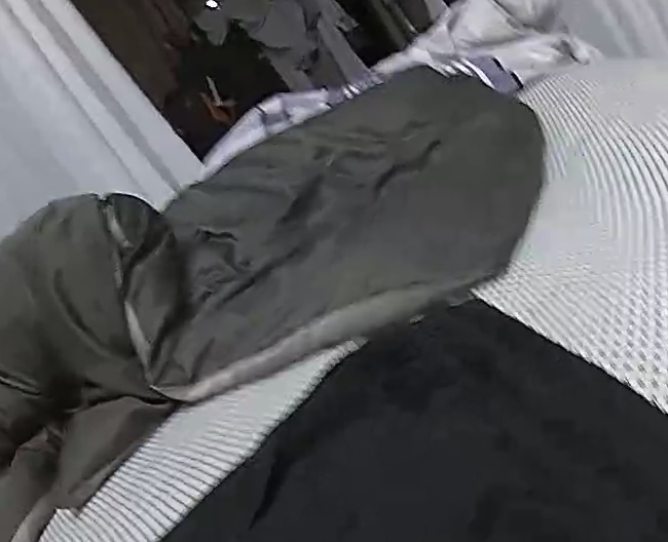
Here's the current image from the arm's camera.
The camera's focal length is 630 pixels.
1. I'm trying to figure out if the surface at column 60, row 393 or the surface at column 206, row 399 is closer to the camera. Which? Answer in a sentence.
That's the surface at column 206, row 399.
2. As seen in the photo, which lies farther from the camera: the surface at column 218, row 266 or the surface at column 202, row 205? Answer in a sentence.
The surface at column 202, row 205 is further away.
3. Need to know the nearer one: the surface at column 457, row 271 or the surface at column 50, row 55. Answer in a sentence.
The surface at column 457, row 271 is closest.
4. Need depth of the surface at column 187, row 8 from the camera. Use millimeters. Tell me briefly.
4221mm or so.
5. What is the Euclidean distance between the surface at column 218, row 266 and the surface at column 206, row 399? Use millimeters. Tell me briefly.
roughly 241mm
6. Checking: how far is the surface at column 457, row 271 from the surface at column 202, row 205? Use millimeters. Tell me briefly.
About 638mm.
